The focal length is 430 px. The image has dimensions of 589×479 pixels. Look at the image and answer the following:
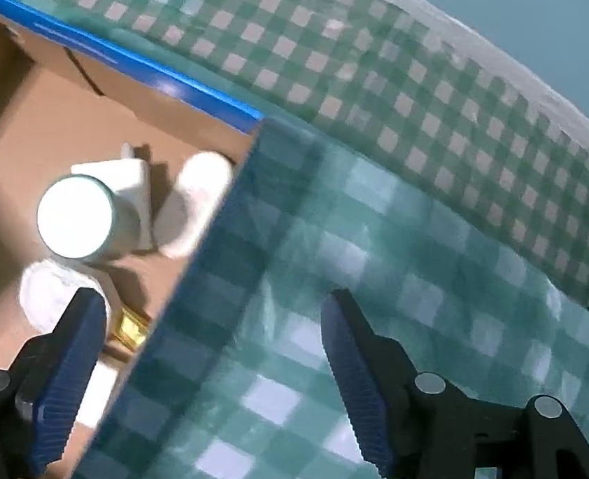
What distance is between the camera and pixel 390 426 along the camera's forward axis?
7.5 centimetres

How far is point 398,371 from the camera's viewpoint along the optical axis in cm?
8.8

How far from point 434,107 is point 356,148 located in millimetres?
170

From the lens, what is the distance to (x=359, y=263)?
30.5cm

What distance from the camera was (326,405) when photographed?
0.29 m

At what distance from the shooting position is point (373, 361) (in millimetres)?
91

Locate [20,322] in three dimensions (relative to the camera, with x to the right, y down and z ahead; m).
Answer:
(-0.193, 0.066, 0.262)

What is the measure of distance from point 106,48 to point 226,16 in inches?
22.08

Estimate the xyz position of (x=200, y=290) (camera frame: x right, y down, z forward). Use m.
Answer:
(-0.063, 0.035, 0.286)

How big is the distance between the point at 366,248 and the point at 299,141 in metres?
0.09

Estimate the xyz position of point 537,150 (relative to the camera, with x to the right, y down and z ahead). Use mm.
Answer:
(468, -148, 713)

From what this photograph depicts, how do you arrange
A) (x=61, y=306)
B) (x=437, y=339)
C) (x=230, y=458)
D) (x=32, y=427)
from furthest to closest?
(x=437, y=339)
(x=230, y=458)
(x=61, y=306)
(x=32, y=427)

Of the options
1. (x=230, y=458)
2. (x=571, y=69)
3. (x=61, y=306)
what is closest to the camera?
(x=61, y=306)

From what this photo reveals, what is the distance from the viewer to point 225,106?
191 millimetres

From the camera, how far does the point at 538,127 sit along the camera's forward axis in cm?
71.0

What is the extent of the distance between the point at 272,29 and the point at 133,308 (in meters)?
0.57

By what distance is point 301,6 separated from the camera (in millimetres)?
668

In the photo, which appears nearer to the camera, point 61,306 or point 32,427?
point 32,427

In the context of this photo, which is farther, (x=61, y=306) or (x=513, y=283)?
(x=513, y=283)

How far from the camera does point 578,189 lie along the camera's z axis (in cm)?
72.0

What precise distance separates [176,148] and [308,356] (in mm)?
173

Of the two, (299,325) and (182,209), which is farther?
(299,325)

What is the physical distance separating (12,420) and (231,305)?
226 mm
